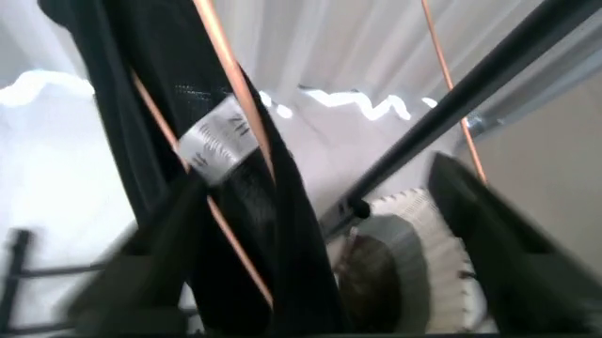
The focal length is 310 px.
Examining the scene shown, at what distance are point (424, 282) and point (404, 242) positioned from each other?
0.132 metres

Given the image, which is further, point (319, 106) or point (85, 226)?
point (319, 106)

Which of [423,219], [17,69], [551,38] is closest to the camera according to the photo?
[551,38]

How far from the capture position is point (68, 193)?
3.140 ft

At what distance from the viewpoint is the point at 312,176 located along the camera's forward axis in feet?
3.972

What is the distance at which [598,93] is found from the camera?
97.8 centimetres

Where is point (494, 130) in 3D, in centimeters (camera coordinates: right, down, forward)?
(84.6, -16.7, 129.6)

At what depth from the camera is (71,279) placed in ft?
2.853

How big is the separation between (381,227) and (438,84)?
822 mm

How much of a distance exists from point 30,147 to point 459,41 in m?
1.555

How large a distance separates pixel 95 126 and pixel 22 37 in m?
0.317

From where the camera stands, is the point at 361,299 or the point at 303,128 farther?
the point at 303,128

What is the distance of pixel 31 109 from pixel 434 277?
138.1 cm

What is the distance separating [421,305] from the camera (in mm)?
797

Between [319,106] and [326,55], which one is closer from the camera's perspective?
[326,55]

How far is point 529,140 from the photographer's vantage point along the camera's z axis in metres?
1.170

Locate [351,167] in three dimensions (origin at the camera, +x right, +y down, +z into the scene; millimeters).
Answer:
(222, -5, 1279)

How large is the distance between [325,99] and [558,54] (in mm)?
926

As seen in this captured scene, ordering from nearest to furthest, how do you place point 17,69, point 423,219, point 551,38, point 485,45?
point 551,38, point 423,219, point 17,69, point 485,45

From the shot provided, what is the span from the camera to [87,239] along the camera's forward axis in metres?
0.920

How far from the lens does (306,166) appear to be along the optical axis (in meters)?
1.223

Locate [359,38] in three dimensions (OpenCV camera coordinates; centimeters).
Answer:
(21.5, -46.0, 106.1)

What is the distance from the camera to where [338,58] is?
3.746 ft
